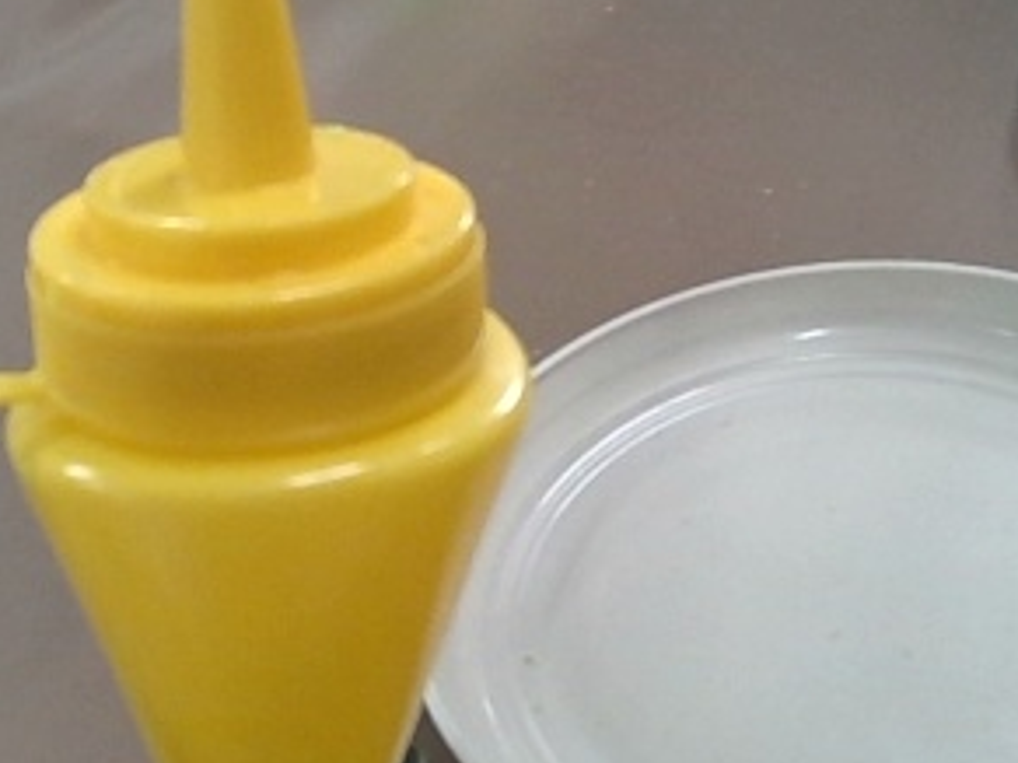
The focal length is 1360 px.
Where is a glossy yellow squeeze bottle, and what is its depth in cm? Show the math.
Position in the image: (264, 442)
Edge pixels: (11, 426), (472, 545)
Apparent span = √((472 - 11)² + (545 - 426)²) = 476 px
Physical span ≈ 3.7 cm
Distance from the camera = focal length · physical span / apparent span = 1360 · 3.7 / 476 = 10.6 cm
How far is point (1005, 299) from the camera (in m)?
0.350
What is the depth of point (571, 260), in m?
0.454
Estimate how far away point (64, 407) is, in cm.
10.3
